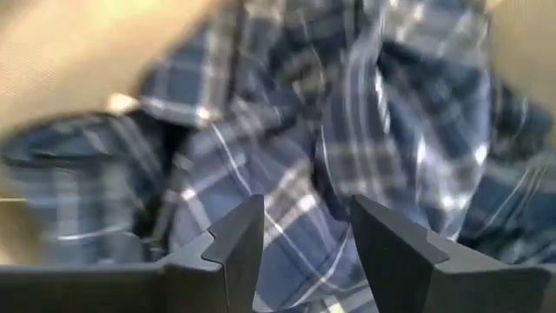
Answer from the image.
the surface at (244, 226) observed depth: 3.0 inches
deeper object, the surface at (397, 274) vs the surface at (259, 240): The surface at (259, 240)
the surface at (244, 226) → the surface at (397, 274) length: 1.6 inches
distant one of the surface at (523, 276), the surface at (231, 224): The surface at (231, 224)
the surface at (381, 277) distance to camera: 3.1 inches
